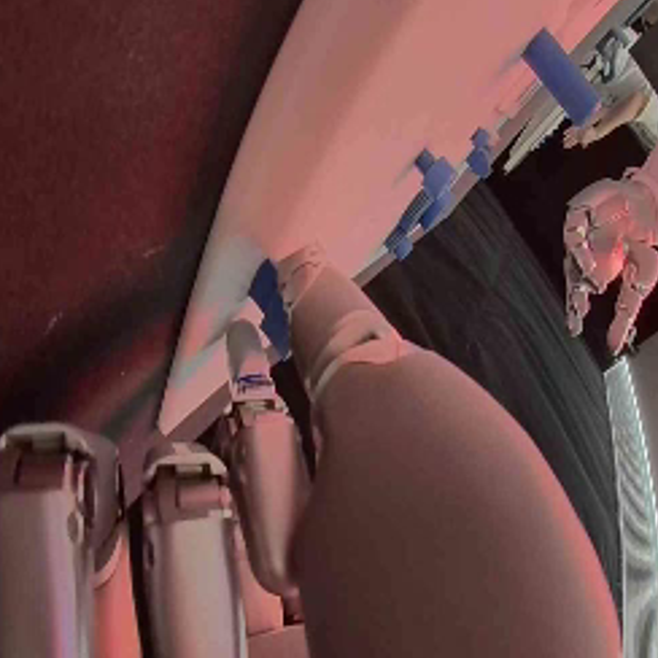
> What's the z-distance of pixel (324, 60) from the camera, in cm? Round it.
Around 7 cm.
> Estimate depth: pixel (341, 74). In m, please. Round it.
Its depth is about 0.07 m.
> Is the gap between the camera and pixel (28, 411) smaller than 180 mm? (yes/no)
yes
